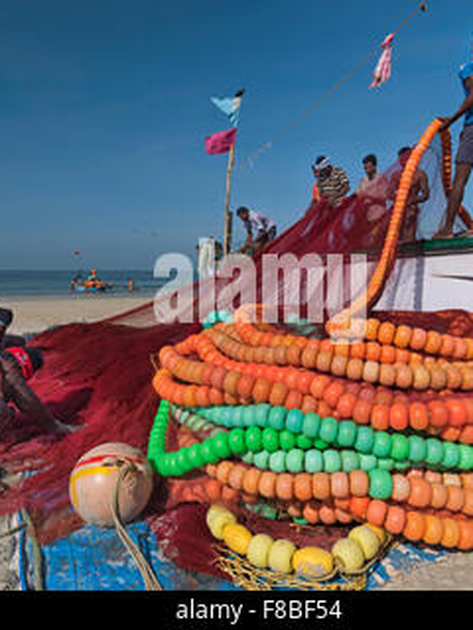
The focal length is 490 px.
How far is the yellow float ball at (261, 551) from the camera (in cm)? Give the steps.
Edge pixels: (263, 533), (255, 566)
Physical size ≈ 16.4 cm
Apparent size = sqrt((263 - 255)^2 + (566 - 533)^2) = 34 px
Distance = focal length * physical size / apparent size = 490 * 16.4 / 34 = 236.4 cm
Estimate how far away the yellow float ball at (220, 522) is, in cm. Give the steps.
Edge pixels: (230, 511), (212, 536)
Physical size ≈ 16.8 cm
Apparent size = sqrt((230 - 212)^2 + (536 - 511)^2) = 31 px
Distance = focal length * physical size / apparent size = 490 * 16.8 / 31 = 265.5 cm
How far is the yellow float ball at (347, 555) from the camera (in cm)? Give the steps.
Edge pixels: (348, 538), (348, 573)
Physical size ≈ 16.9 cm
Apparent size = 573 - 538 = 35 px
Distance = focal length * physical size / apparent size = 490 * 16.9 / 35 = 236.6 cm
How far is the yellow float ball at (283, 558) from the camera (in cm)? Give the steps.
Edge pixels: (282, 539), (282, 573)
Physical size ≈ 16.5 cm
Apparent size = 573 - 539 = 34 px
Distance = focal length * physical size / apparent size = 490 * 16.5 / 34 = 237.8 cm
